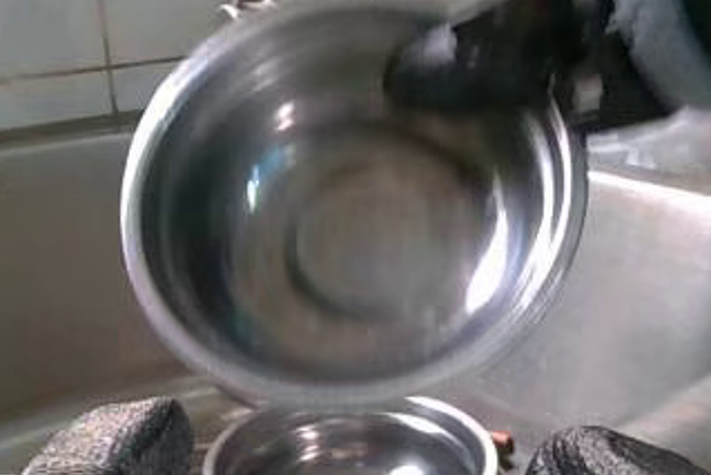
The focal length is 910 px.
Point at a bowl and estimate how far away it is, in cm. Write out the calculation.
Position in the image: (333, 246)
Edges: (177, 70), (505, 349)
Apparent size = sqrt((505 - 177)^2 + (349 - 70)^2) = 431 px
Real size: about 12.8 cm
Depth = focal length * real size / apparent size = 910 * 12.8 / 431 = 27.0 cm
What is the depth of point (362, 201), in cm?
29.1
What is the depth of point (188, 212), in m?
0.282
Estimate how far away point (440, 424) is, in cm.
53.1
